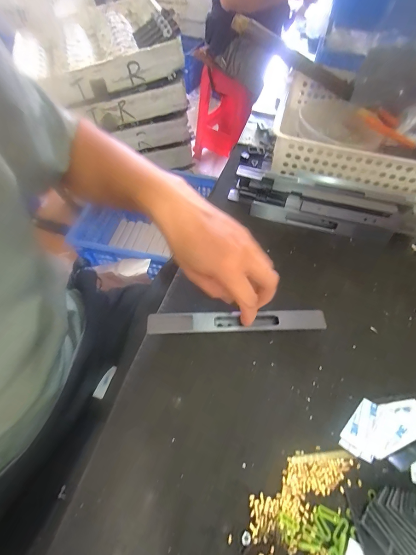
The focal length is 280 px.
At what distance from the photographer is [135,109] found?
0.959 metres

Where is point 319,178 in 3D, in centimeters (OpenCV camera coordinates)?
(17.5, -15.5, 43.7)

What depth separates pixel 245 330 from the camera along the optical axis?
0.331m

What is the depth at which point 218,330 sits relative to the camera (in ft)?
1.076

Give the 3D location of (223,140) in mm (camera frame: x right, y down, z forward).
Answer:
(80, -711, 1444)

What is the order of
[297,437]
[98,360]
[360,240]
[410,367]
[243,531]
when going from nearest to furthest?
[243,531] → [297,437] → [410,367] → [360,240] → [98,360]

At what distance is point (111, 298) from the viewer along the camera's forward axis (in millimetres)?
523

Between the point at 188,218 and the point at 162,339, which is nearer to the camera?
the point at 188,218

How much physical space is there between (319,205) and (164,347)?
0.294m

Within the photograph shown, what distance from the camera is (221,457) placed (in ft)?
0.895

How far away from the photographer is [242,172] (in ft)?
1.540

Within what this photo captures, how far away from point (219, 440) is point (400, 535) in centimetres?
16.4

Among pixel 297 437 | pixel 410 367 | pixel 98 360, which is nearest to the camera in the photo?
pixel 297 437

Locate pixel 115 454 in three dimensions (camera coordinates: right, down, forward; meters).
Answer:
(-0.088, 0.170, 0.267)

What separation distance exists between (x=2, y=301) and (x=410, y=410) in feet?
1.406

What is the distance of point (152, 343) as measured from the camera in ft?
1.058

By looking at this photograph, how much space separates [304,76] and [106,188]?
0.466 m

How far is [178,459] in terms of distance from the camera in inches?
10.60

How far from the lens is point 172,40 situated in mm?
787

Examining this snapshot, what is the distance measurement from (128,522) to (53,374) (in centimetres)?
19.7

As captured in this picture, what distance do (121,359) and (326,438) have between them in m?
0.344

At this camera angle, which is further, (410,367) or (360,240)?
(360,240)

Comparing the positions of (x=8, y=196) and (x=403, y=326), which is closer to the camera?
(x=8, y=196)
